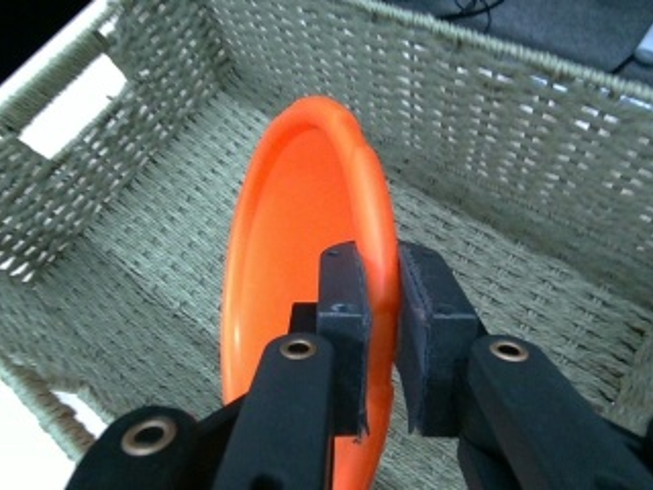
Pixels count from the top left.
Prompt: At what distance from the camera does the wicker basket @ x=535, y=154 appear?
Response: 25.5 cm

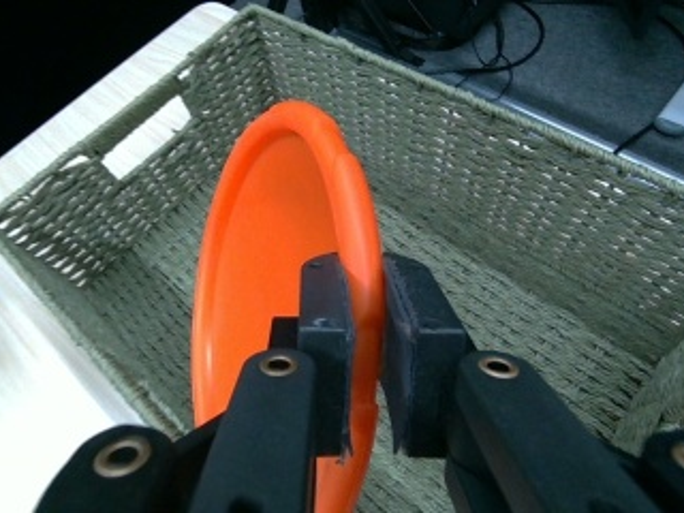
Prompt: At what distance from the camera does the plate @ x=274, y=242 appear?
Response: 19.7 cm

